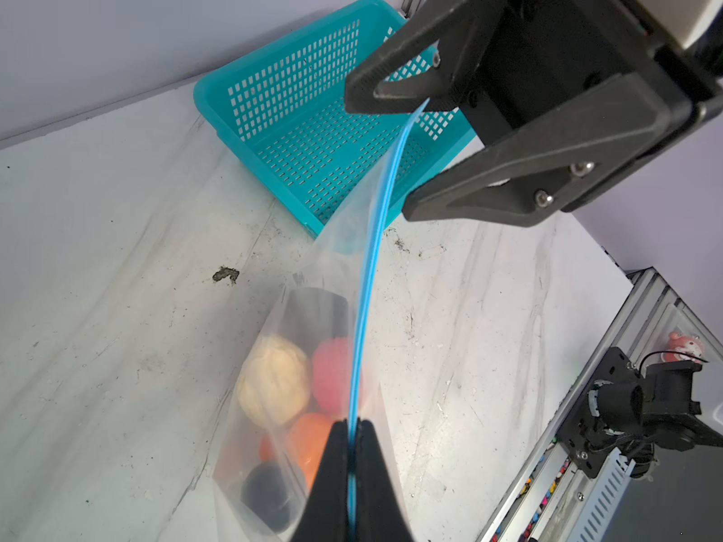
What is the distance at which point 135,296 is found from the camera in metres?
0.354

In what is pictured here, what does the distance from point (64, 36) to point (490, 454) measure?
2.341ft

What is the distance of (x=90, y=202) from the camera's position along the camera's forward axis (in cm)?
36.9

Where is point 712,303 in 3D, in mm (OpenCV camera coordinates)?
(661, 57, 591)

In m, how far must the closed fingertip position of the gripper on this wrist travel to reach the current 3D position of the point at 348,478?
0.023

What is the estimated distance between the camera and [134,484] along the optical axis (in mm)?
305

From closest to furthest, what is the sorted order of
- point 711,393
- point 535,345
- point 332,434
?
1. point 332,434
2. point 711,393
3. point 535,345

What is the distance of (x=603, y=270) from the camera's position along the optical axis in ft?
1.919

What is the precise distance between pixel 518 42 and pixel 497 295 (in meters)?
0.413

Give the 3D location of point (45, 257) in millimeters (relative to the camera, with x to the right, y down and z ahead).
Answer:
(-361, -14, 339)

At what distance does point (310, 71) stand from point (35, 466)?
0.541 metres

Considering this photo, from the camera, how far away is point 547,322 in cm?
51.0

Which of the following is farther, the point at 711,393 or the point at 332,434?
the point at 711,393

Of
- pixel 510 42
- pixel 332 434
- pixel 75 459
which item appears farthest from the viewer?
pixel 75 459

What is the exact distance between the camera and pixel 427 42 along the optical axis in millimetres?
125

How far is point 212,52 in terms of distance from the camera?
47.4cm

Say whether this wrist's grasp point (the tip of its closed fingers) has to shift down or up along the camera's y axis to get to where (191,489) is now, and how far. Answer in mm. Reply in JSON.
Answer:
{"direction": "down", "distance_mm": 163}

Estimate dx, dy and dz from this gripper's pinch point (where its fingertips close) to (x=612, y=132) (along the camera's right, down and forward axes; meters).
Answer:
(0.082, -0.091, 0.003)

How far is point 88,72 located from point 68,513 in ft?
1.556

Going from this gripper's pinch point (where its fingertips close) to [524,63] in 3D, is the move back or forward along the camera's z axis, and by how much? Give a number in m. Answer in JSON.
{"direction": "forward", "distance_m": 0.045}

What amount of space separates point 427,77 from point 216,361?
34.6 cm

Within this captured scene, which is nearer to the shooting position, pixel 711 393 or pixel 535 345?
pixel 711 393

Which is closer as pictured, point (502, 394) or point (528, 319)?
point (502, 394)

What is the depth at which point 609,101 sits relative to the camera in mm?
99

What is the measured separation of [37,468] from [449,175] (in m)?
0.440

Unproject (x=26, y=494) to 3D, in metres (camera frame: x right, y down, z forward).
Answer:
(-0.314, 0.196, 0.280)

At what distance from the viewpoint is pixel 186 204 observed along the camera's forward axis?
402 millimetres
